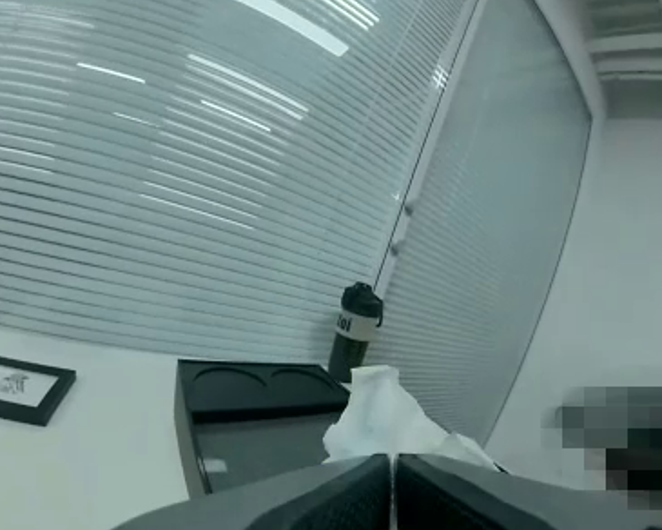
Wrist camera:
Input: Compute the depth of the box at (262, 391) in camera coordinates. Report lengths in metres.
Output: 0.284 m
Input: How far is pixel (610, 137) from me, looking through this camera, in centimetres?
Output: 106.9 cm
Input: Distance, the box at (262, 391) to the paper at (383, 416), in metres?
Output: 0.214 m
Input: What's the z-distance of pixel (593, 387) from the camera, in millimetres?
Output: 797 mm
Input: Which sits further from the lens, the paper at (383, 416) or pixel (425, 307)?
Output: pixel (425, 307)
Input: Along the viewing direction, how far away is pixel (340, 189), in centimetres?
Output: 58.3 cm
